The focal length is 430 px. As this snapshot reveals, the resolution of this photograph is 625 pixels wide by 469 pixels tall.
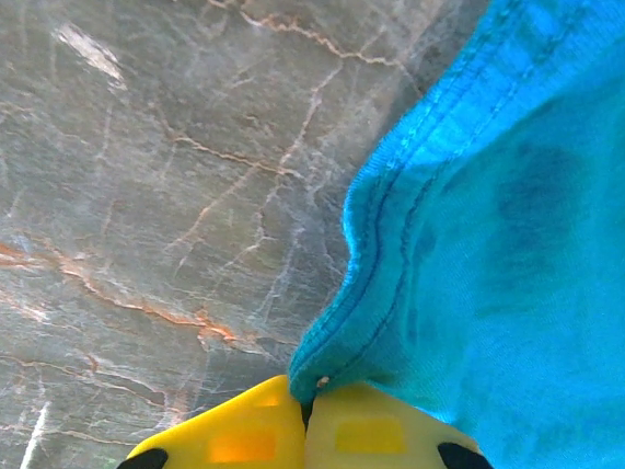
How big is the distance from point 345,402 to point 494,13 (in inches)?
2.59

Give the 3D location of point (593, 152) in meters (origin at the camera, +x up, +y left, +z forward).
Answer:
(0.014, -0.050, 0.076)

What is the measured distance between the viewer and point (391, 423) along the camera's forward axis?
7.1 cm

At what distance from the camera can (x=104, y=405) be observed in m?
0.124

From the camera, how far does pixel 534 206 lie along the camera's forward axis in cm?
8.4

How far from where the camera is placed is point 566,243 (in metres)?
0.091

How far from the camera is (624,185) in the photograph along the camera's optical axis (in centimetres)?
8.3

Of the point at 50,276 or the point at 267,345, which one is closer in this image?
the point at 50,276

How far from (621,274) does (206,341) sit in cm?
10.0

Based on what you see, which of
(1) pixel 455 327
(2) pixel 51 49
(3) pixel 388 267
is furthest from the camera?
(1) pixel 455 327

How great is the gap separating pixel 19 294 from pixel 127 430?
0.223 feet

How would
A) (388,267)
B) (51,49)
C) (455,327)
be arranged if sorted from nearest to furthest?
(51,49), (388,267), (455,327)

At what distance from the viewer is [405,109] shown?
0.069 metres

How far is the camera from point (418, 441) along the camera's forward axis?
6.4 cm

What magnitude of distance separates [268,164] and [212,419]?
44mm

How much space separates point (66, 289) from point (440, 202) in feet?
0.257

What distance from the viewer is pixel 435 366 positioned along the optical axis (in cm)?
10.6

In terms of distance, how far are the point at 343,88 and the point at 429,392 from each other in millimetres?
82

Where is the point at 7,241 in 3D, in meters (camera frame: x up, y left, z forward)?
(-0.001, 0.058, 0.080)

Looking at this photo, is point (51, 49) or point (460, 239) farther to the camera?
point (460, 239)

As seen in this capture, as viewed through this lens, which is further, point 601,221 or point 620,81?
point 601,221

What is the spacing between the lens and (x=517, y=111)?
69mm

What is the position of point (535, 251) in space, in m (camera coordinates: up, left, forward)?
(-0.004, -0.048, 0.092)
